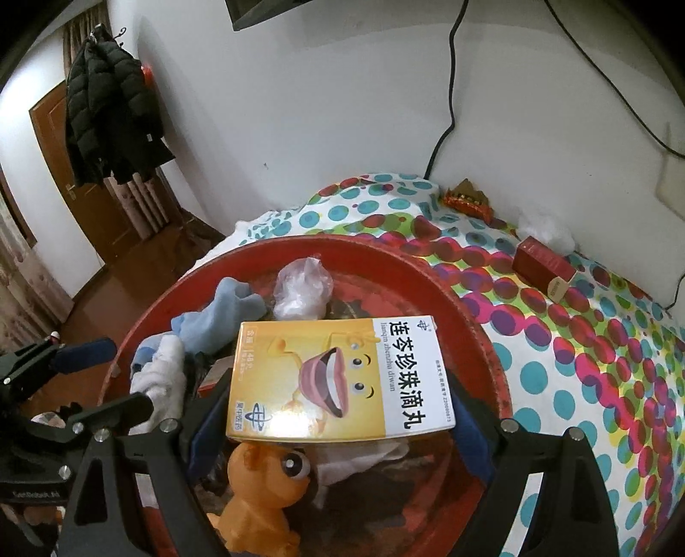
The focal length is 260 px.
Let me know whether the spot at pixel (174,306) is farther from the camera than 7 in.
yep
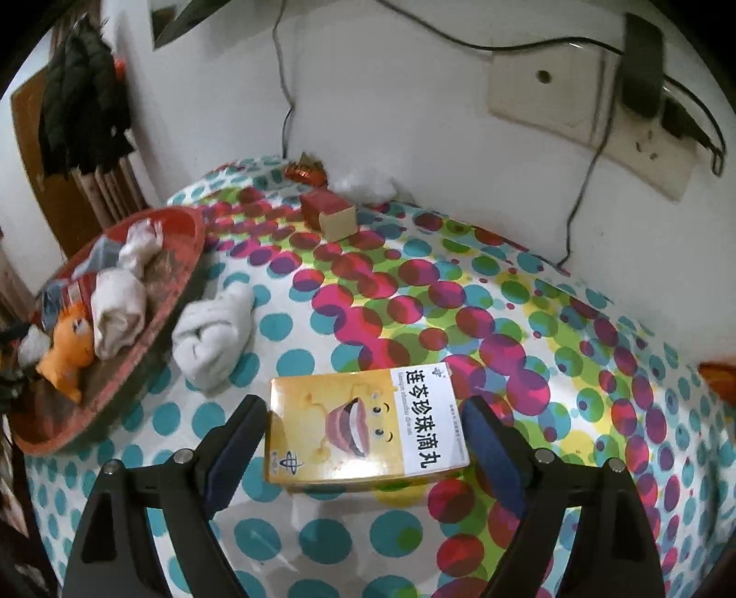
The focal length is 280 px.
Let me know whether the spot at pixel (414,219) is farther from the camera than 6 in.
yep
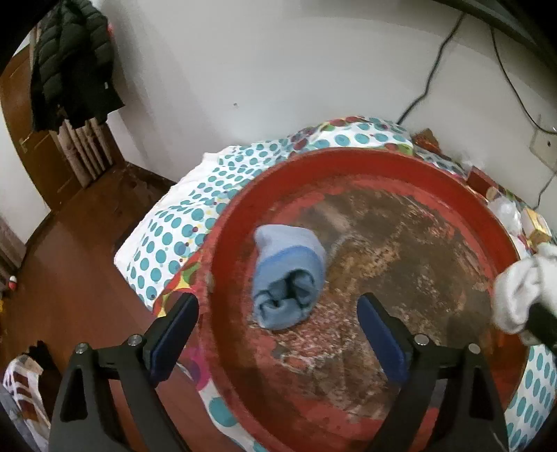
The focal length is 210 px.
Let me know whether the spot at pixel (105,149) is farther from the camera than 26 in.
yep
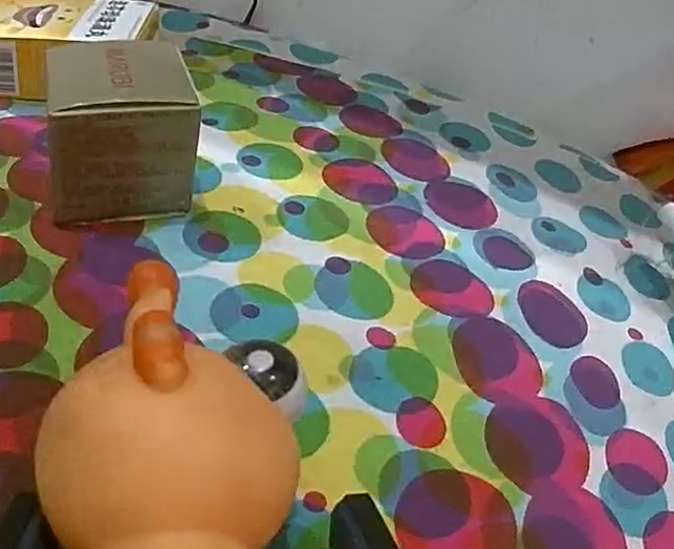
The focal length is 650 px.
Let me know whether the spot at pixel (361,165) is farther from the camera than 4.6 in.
yep
